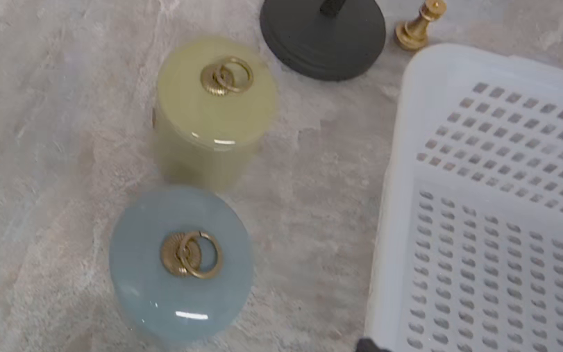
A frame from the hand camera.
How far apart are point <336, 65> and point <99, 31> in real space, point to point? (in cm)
approx. 20.8cm
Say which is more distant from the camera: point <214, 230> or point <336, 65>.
point <336, 65>
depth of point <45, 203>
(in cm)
approx. 31.9cm
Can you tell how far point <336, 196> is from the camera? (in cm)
approx. 38.9cm
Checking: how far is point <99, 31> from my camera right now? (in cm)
approx. 37.8cm
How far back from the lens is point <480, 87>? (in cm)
approx. 35.4cm
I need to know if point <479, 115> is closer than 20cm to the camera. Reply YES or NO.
NO
